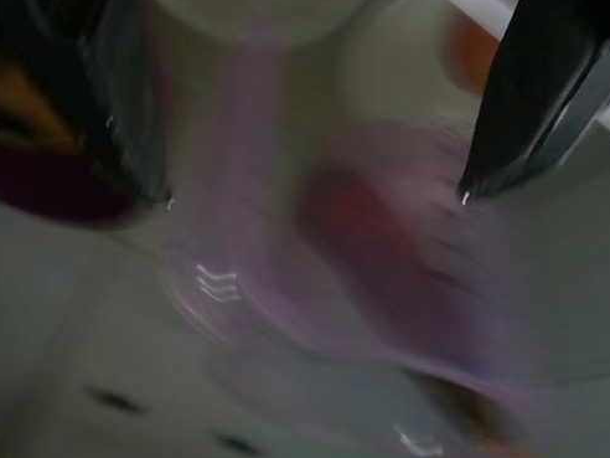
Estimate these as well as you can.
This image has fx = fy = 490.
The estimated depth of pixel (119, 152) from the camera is 84 mm.
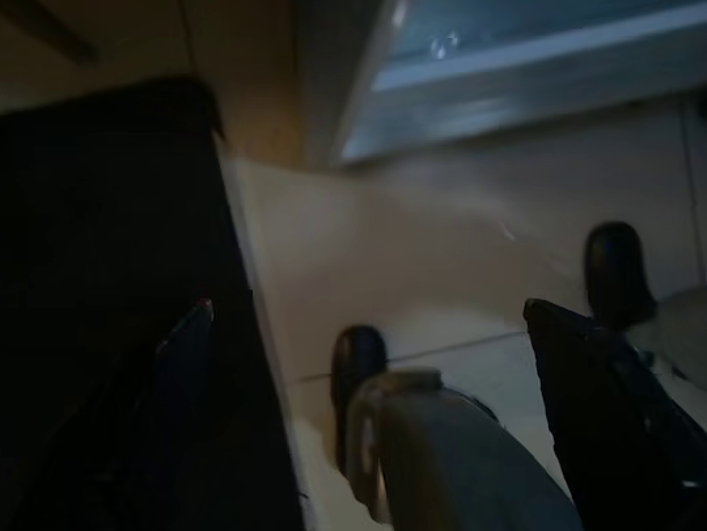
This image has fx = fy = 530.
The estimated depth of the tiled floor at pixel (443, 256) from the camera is 640 mm.
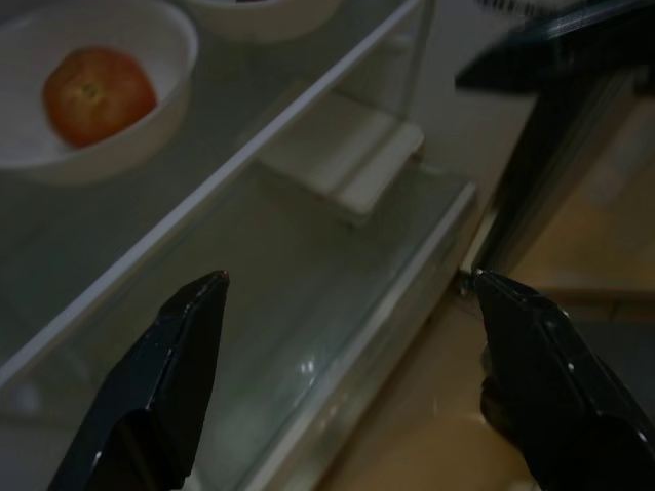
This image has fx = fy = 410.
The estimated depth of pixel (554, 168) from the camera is 426 mm.
